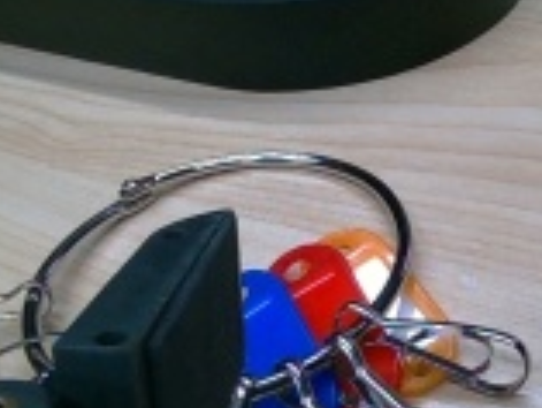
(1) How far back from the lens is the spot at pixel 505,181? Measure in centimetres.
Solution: 18.4
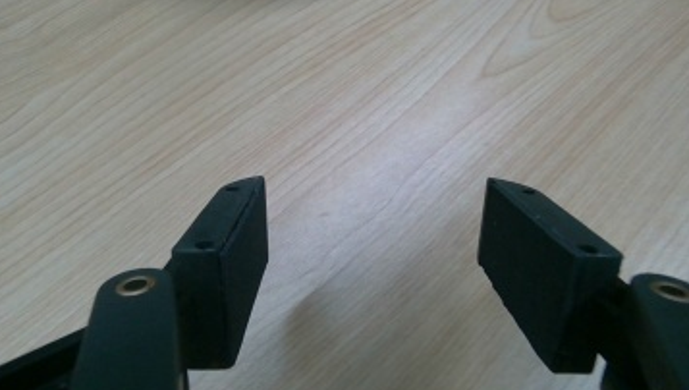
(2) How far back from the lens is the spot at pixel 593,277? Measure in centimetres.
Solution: 6.9
